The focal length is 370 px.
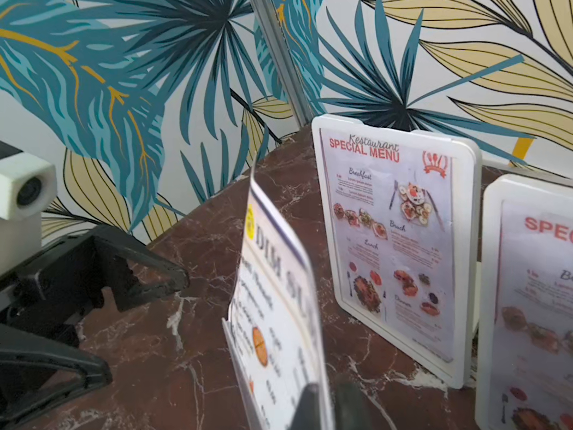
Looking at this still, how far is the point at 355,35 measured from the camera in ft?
2.077

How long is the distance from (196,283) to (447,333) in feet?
1.287

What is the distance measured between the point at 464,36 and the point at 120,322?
63.6 centimetres

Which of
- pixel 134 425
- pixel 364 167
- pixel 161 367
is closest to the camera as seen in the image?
pixel 364 167

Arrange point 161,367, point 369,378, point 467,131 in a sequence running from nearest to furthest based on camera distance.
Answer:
1. point 369,378
2. point 161,367
3. point 467,131

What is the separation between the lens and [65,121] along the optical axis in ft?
2.173

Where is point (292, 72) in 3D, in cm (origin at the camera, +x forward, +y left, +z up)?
(84.2, -1.9, 31.1)

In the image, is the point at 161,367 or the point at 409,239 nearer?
the point at 409,239

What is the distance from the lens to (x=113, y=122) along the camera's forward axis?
0.702 m

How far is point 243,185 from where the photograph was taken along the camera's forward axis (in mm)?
763

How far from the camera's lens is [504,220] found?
20.0 cm

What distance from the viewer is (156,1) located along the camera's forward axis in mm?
677

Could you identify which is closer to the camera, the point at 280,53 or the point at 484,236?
the point at 484,236

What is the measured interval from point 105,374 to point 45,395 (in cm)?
4.1

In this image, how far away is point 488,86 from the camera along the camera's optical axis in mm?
489

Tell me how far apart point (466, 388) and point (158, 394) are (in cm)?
34.9

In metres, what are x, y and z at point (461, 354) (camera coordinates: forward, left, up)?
(0.308, -0.152, -0.110)

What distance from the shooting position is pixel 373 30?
0.596m

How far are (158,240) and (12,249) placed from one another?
18.54 inches

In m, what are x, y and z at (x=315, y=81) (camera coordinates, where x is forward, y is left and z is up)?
(0.806, -0.069, 0.280)

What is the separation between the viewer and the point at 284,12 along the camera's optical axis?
2.465 ft

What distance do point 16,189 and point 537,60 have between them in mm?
531

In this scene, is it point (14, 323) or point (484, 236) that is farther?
point (14, 323)
